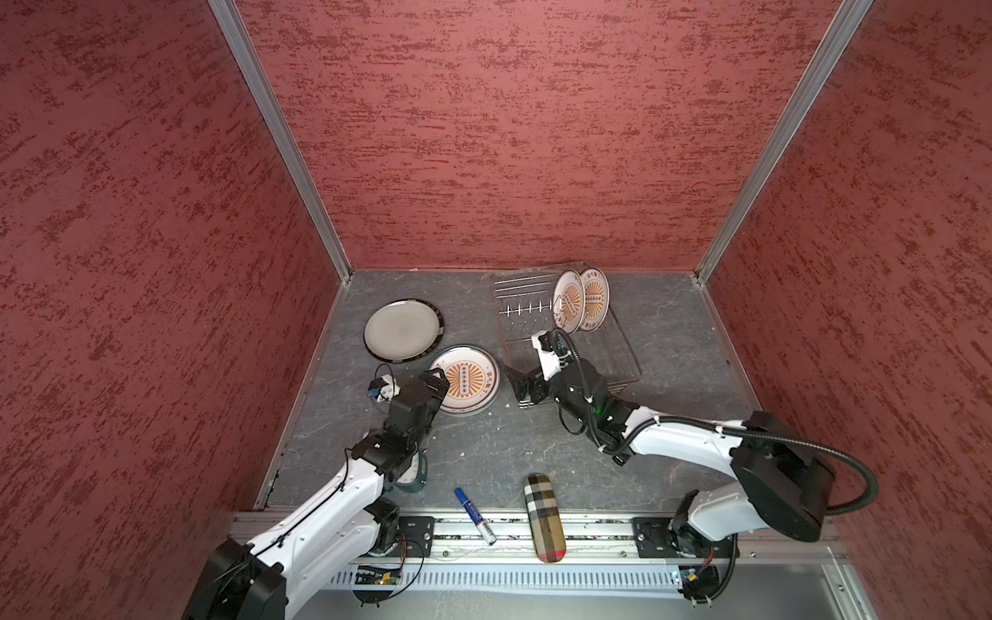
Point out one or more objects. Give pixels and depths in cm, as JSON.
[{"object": "dark rimmed cream plate", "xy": [399, 330], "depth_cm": 105.6}, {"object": "white grey line plate", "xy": [406, 329], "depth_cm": 105.7}]
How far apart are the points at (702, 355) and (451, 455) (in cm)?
73.5
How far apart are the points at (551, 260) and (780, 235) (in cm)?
62.6
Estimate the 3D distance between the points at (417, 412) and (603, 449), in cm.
32.1
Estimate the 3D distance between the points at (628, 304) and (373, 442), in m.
0.835
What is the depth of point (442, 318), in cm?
109.5
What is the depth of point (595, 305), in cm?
103.2
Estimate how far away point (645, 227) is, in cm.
114.7
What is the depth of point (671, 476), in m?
0.839
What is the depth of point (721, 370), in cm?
102.1
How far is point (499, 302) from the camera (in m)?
1.157
